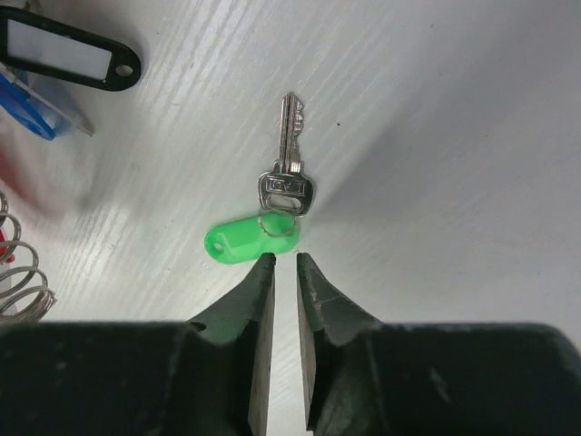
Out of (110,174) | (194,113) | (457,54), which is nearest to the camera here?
(457,54)

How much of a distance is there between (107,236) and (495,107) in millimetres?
191

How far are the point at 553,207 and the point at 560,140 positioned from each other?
30 millimetres

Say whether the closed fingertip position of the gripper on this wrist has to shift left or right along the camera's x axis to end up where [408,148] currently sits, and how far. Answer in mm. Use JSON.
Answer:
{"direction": "right", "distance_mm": 50}

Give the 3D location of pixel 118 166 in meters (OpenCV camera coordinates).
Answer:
(-0.081, -0.025, 0.166)

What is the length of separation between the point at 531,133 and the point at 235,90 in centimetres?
11.6

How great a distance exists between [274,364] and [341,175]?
13.5 cm

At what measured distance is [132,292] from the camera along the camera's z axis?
0.208 m

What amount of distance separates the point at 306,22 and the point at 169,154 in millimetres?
81

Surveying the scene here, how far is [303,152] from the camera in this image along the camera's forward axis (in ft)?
0.494

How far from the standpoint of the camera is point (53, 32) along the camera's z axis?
12.2cm

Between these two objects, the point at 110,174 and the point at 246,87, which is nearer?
the point at 246,87

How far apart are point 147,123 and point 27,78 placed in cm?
5.3

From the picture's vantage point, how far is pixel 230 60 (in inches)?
5.35

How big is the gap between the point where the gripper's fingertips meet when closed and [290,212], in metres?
0.024

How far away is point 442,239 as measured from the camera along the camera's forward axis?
0.533ft

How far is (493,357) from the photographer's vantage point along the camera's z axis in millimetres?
32

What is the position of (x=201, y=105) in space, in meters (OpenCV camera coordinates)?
(-0.037, -0.047, 0.146)

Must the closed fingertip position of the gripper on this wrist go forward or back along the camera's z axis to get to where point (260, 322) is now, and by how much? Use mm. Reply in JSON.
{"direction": "back", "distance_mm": 70}

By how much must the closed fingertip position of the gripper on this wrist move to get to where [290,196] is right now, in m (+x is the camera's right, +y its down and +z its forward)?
(0.002, -0.027, 0.010)

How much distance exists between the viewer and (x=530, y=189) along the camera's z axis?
0.145 meters

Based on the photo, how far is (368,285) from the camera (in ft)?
0.596

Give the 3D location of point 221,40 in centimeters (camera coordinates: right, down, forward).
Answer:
(-2.6, -6.7, 13.3)

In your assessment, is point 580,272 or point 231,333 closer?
point 231,333

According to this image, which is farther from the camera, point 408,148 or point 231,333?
point 408,148

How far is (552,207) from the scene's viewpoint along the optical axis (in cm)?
14.8

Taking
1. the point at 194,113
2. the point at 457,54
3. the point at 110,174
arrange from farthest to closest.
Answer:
1. the point at 110,174
2. the point at 194,113
3. the point at 457,54
